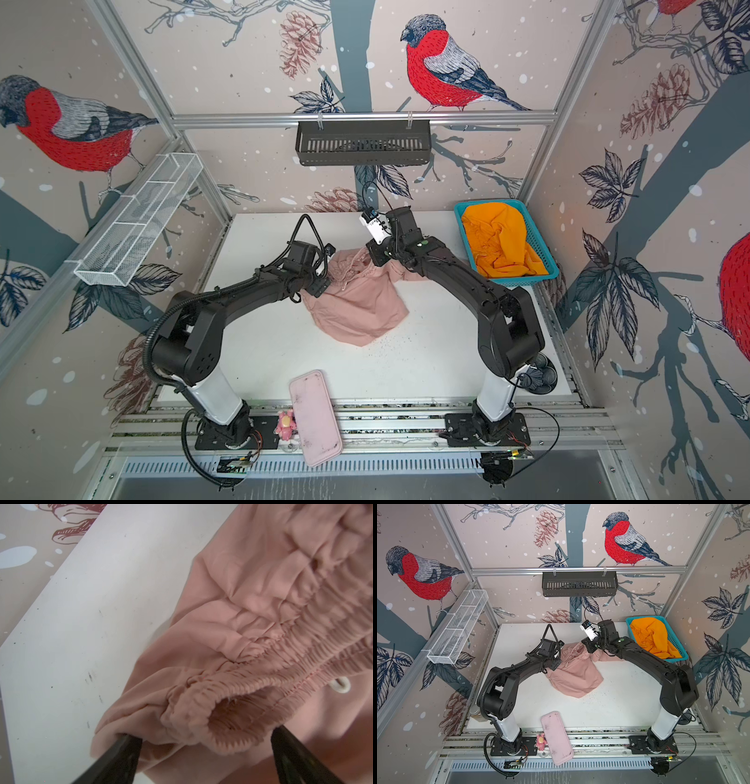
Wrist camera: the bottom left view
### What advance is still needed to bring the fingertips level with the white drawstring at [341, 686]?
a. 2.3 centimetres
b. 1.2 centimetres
a

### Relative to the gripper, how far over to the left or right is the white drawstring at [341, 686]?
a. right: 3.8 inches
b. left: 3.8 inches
a

